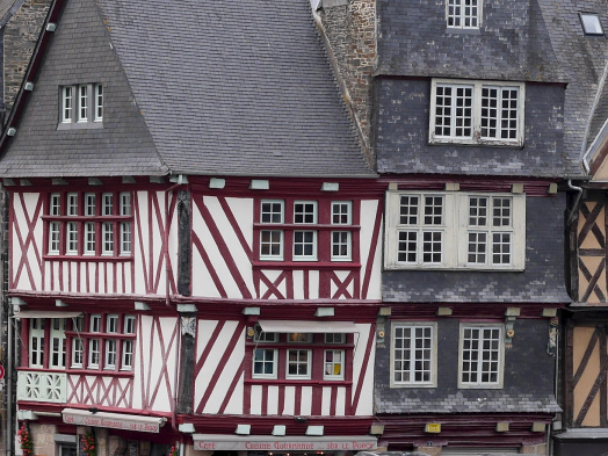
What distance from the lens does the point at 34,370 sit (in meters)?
41.5

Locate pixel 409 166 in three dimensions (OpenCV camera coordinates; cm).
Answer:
(210, -123, 3864)

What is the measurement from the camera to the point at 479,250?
1550 inches

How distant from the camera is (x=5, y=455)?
1672 inches

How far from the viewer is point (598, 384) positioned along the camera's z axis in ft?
132

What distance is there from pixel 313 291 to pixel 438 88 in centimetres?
491

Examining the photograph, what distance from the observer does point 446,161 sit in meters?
39.0

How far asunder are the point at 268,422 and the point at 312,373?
1338mm

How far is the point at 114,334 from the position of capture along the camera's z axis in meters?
39.5

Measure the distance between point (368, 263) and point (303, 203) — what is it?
1.77m

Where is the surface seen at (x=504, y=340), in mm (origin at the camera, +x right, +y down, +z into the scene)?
(4098, 2307, 39395)

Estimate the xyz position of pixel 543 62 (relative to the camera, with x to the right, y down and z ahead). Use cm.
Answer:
(495, -343, 3971)

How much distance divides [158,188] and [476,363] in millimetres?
7427

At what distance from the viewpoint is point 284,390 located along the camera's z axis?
38.2 meters

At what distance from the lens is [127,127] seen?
38429mm

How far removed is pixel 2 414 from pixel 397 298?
32.4ft

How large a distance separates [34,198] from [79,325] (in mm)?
2958

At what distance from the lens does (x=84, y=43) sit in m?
40.0
